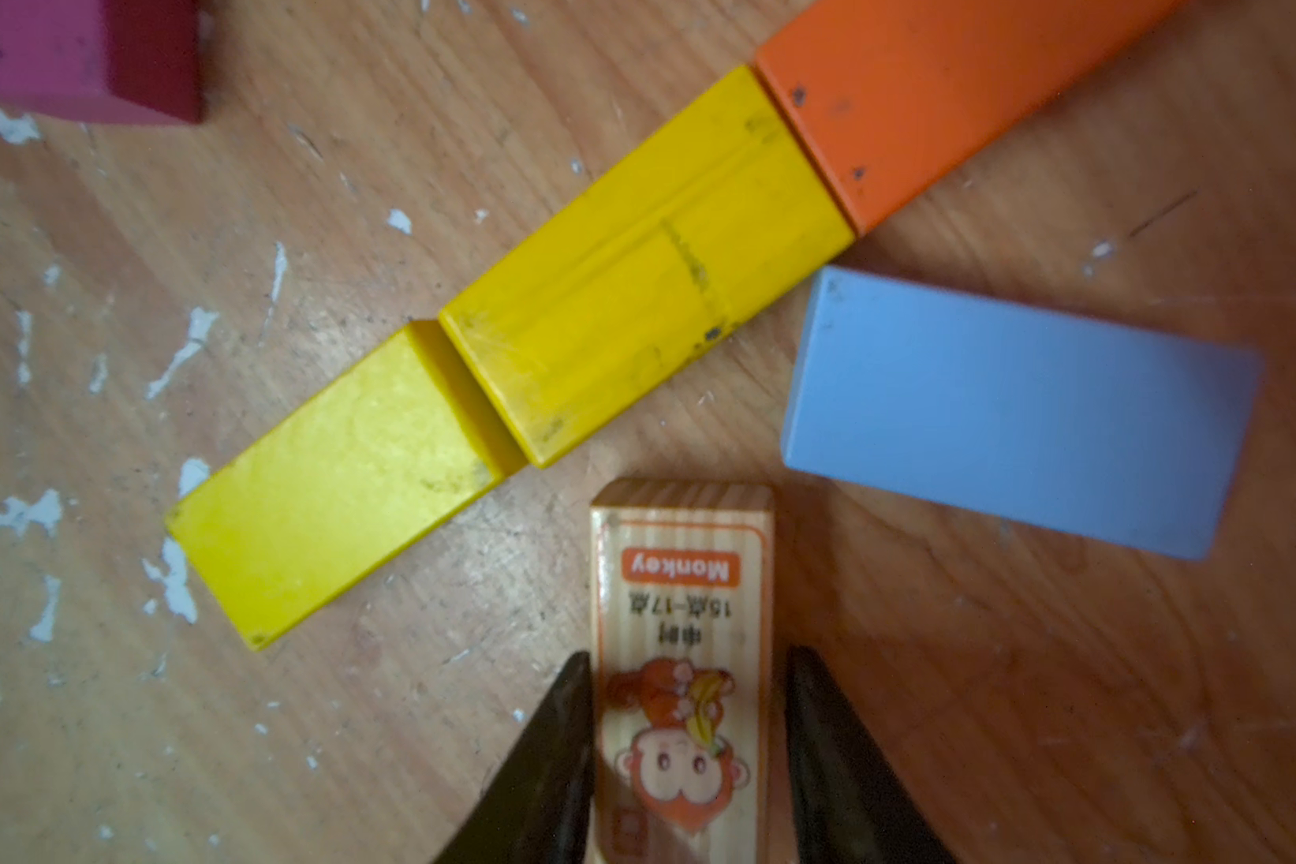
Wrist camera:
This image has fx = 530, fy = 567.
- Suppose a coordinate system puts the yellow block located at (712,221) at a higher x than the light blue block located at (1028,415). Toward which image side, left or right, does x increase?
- left
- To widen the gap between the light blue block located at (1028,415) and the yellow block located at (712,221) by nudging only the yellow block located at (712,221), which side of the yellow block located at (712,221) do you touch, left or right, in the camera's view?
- right
